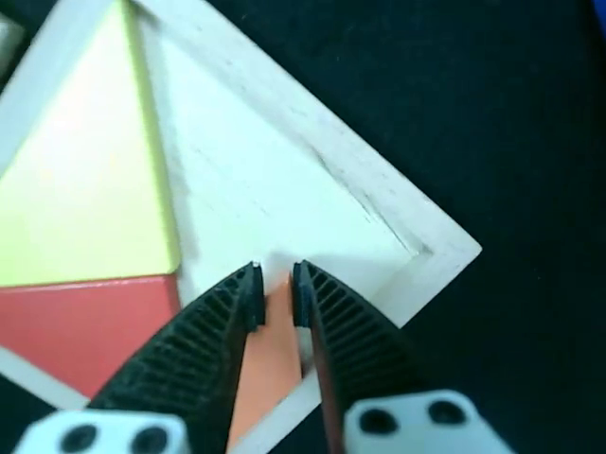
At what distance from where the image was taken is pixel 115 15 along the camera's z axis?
0.104 metres

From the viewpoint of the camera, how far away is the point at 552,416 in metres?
0.148

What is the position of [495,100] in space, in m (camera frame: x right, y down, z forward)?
(0.053, -0.032, 0.115)

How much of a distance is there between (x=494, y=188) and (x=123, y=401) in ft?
0.351

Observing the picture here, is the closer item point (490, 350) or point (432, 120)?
point (432, 120)

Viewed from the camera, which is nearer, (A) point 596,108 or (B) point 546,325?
(A) point 596,108

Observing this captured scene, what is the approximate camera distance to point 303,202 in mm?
123

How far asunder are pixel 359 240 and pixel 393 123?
3.5 cm

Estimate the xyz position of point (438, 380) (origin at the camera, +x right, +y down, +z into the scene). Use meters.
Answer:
(0.028, 0.032, 0.086)

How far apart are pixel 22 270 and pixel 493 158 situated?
13.5 cm

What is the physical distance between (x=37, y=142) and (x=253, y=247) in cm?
6.3

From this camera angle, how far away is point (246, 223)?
125mm

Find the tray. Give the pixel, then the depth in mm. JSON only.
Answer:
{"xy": [365, 181], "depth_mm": 119}

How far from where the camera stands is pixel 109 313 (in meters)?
0.125

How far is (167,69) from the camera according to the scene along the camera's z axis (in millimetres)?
111

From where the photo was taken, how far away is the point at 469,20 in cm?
10.9

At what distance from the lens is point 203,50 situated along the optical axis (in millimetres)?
108
